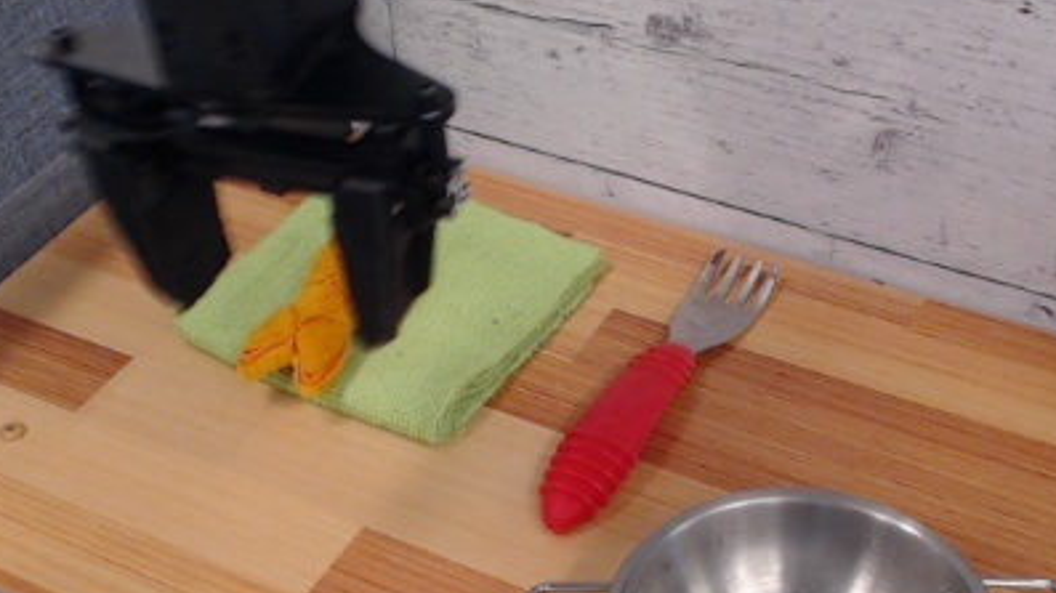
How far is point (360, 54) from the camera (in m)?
0.368
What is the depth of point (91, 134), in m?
0.380
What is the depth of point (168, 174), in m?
0.394
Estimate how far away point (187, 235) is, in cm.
40.8
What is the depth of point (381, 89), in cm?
35.8
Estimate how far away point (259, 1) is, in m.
0.340
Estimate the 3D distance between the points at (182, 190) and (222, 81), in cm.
5.4
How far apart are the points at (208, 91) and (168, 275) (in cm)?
6.2
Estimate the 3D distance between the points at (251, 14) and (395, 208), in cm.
5.2
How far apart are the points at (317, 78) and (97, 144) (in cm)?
5.8
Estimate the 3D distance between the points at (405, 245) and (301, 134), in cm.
3.8
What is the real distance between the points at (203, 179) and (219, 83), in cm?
5.7
